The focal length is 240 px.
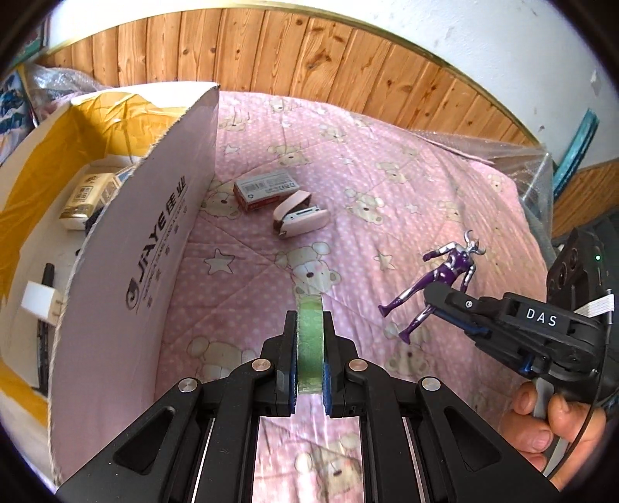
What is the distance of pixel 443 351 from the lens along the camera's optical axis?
219 mm

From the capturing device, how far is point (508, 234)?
0.409 metres

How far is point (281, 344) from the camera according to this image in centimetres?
8.9

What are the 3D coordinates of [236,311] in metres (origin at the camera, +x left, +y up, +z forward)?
(0.059, -0.047, 0.194)

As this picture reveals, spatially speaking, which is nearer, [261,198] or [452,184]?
[261,198]

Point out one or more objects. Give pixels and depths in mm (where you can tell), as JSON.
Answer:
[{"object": "pink bear-and-star bedspread", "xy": [386, 163], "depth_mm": 392}, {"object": "cream-coloured packet", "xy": [83, 197]}, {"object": "pink stapler", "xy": [300, 219], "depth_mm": 244}, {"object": "white block", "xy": [38, 304]}, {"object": "cardboard box", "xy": [154, 248], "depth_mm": 134}]

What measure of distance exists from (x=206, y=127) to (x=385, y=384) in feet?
0.751

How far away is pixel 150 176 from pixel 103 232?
0.049 meters

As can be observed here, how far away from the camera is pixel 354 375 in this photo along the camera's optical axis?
0.073 m

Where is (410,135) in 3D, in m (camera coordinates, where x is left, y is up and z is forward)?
(-0.261, 0.304, 0.504)

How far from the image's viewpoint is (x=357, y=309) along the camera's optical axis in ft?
0.733

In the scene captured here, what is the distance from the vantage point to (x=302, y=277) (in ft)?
0.747

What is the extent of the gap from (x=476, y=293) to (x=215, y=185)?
1.252 ft

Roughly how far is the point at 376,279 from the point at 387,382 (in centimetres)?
18.8

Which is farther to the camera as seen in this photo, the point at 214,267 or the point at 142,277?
the point at 214,267

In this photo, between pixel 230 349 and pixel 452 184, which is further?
pixel 452 184

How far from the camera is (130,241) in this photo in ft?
0.326

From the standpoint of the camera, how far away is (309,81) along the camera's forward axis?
0.437 m
